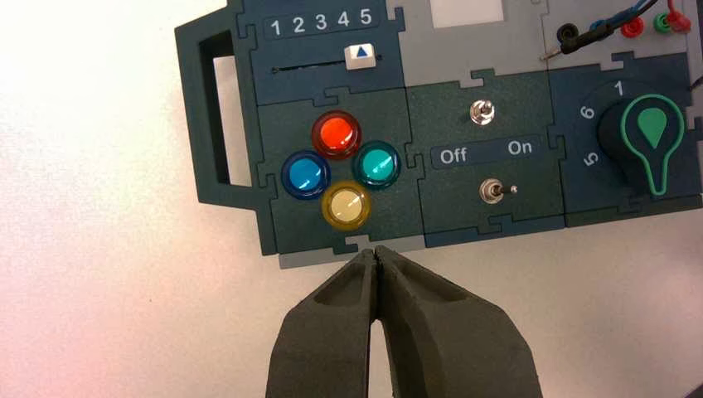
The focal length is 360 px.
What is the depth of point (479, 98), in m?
0.247
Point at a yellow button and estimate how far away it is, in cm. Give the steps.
Pixel: (345, 198)
Edges: (346, 181), (346, 230)
Apparent size = 230 - 181 = 49 px
Real size ≈ 3.3 cm
Depth = focal length * real size / apparent size = 360 * 3.3 / 49 = 24.2 cm
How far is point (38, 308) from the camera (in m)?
0.326
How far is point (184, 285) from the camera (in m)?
0.330
